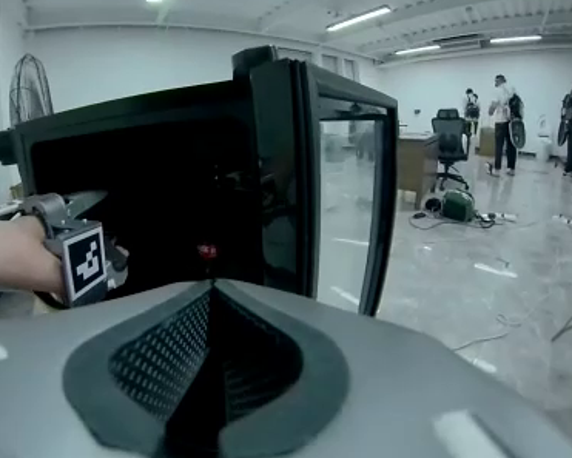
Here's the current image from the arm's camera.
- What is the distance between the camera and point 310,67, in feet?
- 0.5 feet from the camera.
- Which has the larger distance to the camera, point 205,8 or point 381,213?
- Point 205,8 is further.
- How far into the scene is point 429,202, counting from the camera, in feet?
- 8.9 feet or so.
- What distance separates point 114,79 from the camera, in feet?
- 7.6 feet.
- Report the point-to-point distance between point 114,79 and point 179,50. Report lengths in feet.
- I get 4.0 feet.
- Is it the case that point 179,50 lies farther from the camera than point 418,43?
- no
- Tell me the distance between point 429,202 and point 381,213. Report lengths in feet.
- About 8.7 feet.
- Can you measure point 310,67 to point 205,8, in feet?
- Looks like 14.0 feet.
